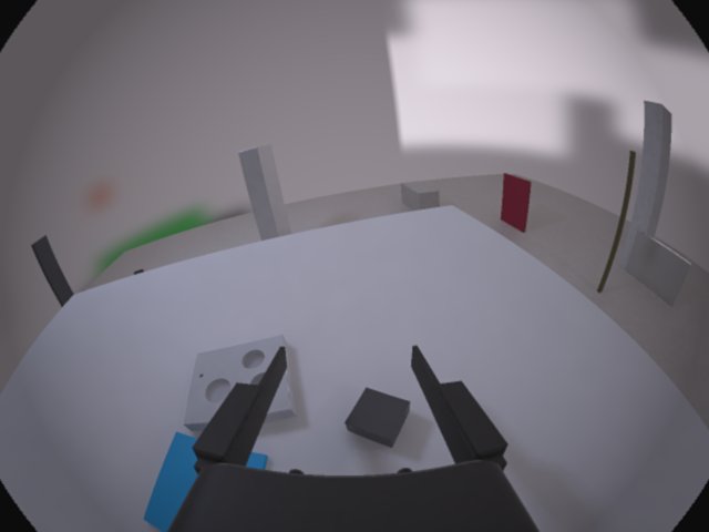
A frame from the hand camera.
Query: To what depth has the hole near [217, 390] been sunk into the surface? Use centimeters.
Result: 0.5
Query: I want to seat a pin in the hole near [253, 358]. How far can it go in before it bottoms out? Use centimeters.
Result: 0.7
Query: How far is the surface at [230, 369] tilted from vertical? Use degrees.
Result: 90
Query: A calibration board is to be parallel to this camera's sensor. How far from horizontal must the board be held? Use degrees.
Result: 60
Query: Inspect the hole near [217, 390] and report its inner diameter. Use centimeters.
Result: 2.7
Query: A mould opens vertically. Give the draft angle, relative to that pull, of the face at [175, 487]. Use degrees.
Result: 90
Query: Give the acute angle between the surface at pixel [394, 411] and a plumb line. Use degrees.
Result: 90
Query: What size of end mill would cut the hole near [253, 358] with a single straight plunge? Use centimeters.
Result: 2.4
